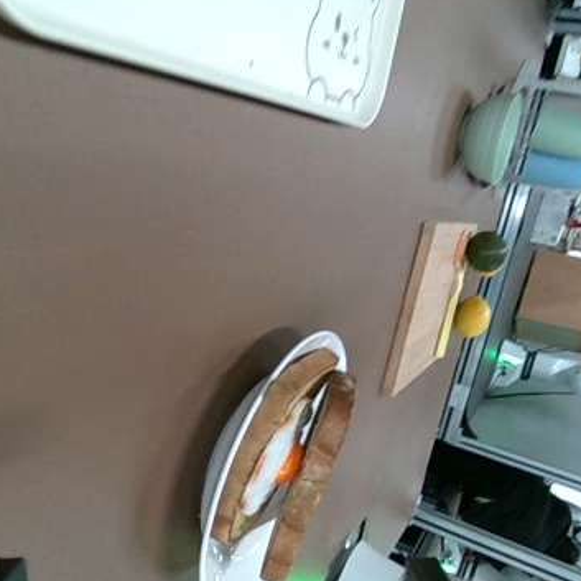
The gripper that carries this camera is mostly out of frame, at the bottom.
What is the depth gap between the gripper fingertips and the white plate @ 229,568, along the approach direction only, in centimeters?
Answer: 29.3
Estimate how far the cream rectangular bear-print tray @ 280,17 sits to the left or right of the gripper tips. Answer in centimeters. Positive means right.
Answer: 2.2
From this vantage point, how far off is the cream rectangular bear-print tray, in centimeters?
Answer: 34.2
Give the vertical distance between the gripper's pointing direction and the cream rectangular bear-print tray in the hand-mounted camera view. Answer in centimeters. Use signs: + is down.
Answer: -21.4
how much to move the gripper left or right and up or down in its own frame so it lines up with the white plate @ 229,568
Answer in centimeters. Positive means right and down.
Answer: -1.2, 14.0
